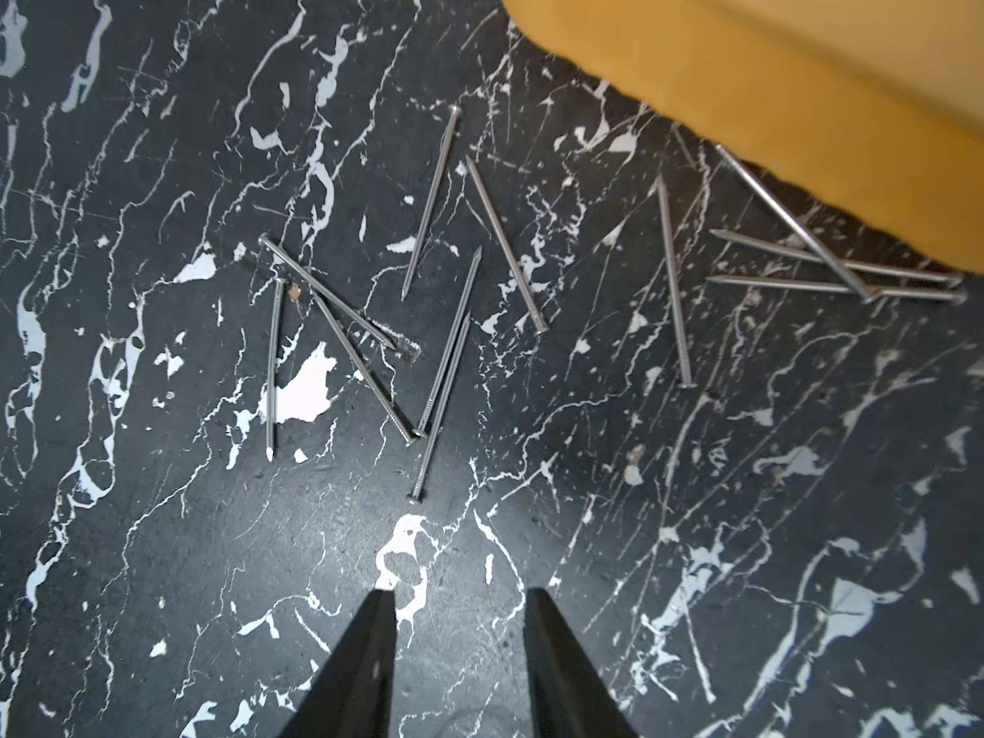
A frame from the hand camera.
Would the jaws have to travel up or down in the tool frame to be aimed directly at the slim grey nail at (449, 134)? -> Up
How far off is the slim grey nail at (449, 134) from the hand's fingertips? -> Roughly 160 millimeters
